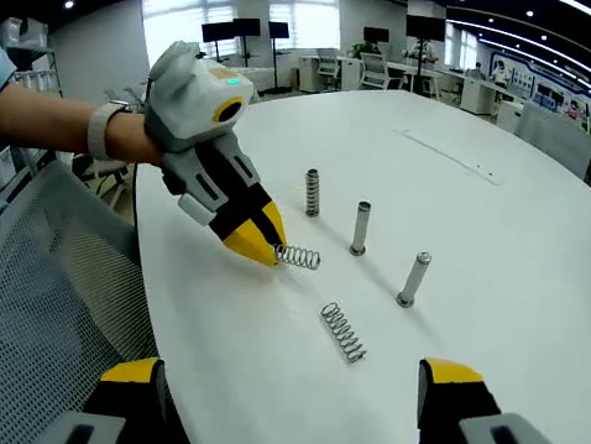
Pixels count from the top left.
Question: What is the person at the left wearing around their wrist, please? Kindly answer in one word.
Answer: Watch

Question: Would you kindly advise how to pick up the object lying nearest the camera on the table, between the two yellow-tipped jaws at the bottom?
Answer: Grip it gently across its coils.

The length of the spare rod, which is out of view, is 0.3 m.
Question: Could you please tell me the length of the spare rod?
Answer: 0.3 m

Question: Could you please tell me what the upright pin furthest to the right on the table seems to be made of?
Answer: It seems to be made of shiny metal.

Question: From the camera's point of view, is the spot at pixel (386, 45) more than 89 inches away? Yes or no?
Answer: yes

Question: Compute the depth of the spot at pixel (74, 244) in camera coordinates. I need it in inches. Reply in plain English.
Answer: 8.8 inches.

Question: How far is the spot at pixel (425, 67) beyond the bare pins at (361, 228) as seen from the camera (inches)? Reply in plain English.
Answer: 119.6 inches more distance.

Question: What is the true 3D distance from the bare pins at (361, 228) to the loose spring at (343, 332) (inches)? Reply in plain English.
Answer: It comes to 4.0 inches.

